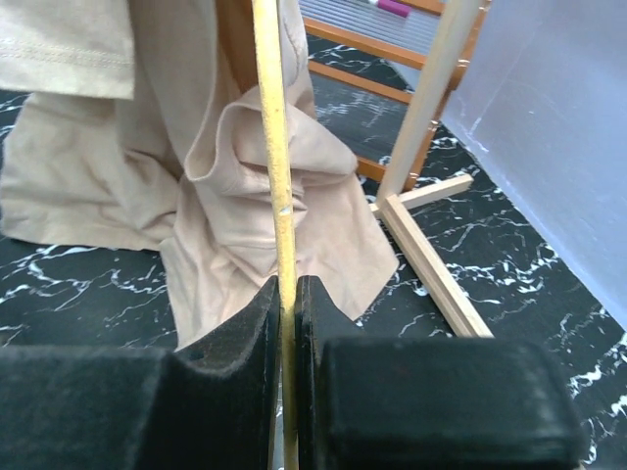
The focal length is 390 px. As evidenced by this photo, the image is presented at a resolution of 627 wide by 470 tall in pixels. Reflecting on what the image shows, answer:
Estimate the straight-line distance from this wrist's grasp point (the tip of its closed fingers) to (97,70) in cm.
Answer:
17.5

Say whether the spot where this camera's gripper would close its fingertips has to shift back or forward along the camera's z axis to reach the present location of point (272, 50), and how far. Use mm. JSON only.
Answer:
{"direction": "back", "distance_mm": 50}

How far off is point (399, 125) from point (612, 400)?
42.7 cm

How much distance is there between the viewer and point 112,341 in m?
0.371

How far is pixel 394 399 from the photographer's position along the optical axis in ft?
0.099

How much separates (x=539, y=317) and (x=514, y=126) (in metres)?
0.253

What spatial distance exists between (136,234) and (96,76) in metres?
0.244

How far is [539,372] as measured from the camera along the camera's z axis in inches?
1.24

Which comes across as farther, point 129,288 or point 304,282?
point 129,288

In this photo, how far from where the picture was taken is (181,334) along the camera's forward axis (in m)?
0.375

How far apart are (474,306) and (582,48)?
306mm

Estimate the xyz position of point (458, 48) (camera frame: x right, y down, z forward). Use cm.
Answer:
(11.3, -15.0, 30.0)

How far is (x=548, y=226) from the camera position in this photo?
497mm

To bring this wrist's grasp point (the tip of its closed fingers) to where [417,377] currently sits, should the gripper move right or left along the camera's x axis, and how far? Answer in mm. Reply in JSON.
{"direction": "right", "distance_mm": 17}

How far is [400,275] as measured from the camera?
44.3 cm

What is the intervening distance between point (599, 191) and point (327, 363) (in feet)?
1.692

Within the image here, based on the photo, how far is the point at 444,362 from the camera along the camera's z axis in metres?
0.032

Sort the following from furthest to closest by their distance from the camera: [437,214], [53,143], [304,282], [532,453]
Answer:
[437,214] > [53,143] > [304,282] > [532,453]

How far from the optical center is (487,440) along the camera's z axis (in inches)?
1.11

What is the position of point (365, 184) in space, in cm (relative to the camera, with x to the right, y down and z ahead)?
(6.9, -7.2, 51.6)

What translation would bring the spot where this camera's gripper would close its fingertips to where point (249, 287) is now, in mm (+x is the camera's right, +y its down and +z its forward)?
(-56, 32, 234)

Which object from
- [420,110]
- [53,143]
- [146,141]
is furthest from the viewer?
[53,143]

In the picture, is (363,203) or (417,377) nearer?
(417,377)

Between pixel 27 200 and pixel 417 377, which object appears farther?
pixel 27 200

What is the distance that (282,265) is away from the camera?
120 millimetres

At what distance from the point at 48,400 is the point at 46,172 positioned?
0.482m

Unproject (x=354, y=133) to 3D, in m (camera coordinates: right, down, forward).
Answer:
(0.059, -0.154, 0.567)
